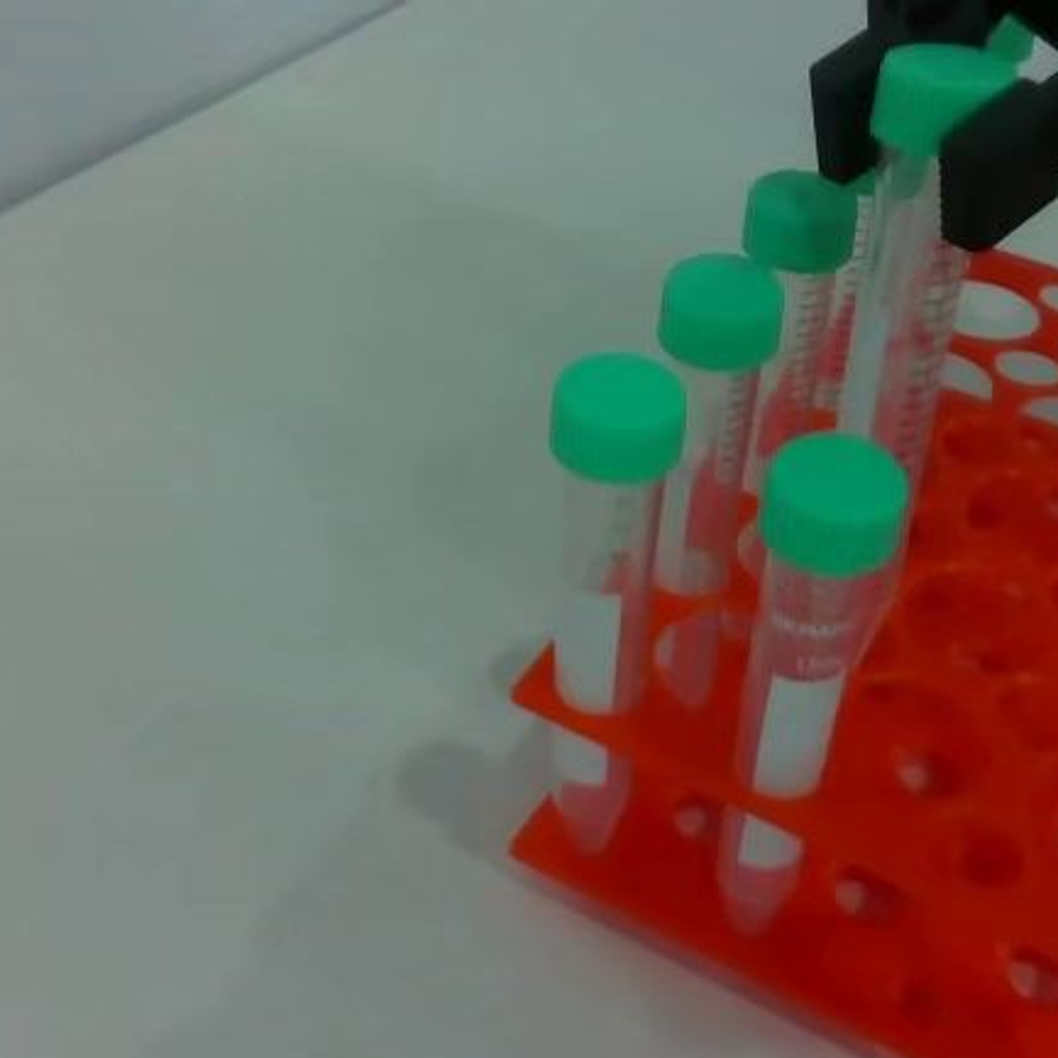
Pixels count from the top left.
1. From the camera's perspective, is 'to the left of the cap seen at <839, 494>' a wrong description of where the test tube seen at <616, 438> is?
no
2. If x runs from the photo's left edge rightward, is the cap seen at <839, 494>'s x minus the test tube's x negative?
no
